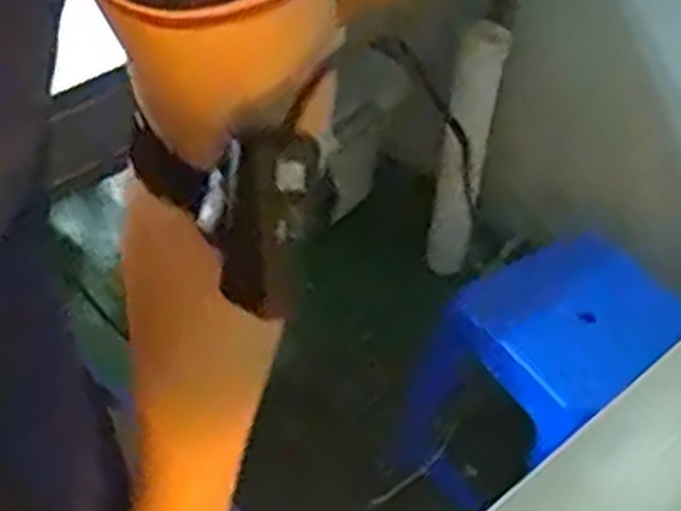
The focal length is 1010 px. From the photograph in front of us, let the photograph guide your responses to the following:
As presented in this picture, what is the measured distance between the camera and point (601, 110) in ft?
5.344

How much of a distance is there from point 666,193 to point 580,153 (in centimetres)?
18.9

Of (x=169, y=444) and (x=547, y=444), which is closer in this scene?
(x=169, y=444)

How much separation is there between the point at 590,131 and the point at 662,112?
17.7 centimetres

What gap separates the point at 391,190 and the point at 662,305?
0.704 metres

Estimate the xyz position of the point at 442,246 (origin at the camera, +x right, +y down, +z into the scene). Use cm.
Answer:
(18.2, -1.3, 178.6)

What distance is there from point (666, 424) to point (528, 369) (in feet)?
2.387

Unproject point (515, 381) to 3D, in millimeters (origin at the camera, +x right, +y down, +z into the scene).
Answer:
(220, 158, 1254)

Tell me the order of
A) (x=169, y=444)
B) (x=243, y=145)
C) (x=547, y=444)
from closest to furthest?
1. (x=243, y=145)
2. (x=169, y=444)
3. (x=547, y=444)

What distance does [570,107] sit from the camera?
169.0cm

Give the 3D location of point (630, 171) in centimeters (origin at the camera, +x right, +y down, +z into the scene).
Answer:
(46.1, -13.1, 161.9)

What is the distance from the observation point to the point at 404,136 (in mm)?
1741

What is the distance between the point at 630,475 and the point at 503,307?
0.791 meters

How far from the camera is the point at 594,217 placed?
174.8 centimetres

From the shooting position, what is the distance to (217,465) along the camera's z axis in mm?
484

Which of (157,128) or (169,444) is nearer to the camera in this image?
(157,128)

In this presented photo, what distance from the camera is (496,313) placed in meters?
1.286

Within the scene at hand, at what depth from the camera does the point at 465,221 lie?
1.737 metres

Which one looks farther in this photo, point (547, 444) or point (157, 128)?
point (547, 444)

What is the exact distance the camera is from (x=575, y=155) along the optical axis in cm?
171.4

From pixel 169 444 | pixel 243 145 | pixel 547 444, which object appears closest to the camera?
pixel 243 145

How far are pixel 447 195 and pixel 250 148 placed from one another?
1343 mm

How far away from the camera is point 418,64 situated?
1640mm
